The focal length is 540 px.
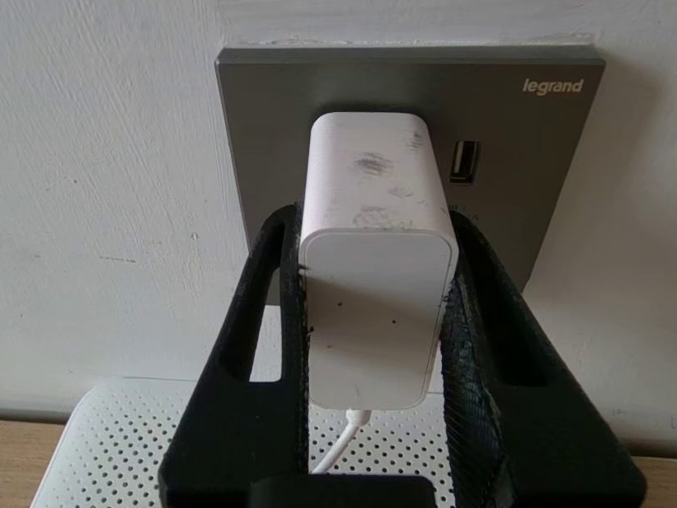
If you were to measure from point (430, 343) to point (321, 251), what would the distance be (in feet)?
0.114

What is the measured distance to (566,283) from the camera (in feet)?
0.594

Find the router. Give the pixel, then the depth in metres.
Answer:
[123,453], 0.228 metres

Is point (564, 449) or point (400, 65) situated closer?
point (564, 449)

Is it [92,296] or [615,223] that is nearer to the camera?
[615,223]

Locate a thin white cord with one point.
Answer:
[337,444]

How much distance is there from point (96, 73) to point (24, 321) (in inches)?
5.31

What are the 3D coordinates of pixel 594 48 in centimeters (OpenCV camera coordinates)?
(5.9, -4.7, 12.3)

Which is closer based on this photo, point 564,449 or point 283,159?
point 564,449

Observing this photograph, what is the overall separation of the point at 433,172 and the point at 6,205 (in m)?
0.146

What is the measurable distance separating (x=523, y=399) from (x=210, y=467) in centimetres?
4.5

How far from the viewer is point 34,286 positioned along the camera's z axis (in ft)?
0.677

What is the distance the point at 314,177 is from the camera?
0.114 meters

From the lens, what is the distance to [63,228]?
181 mm

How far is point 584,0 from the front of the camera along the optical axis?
11.6cm

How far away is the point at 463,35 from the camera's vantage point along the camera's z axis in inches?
4.86

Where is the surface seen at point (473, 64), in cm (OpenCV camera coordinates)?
(3.0, -4.2, 11.9)

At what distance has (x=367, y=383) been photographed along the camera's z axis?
5.11 inches

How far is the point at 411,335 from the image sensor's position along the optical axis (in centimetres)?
11.8
